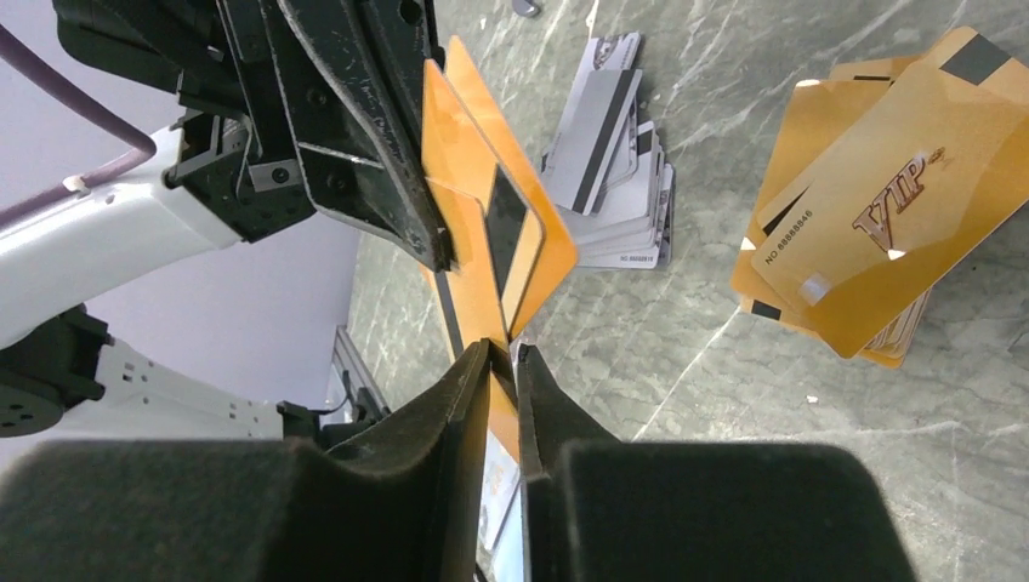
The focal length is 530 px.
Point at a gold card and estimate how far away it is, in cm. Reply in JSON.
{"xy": [916, 182], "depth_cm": 16.3}
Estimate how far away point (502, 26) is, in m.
0.453
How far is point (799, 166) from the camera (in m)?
0.199
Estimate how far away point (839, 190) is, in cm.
18.3
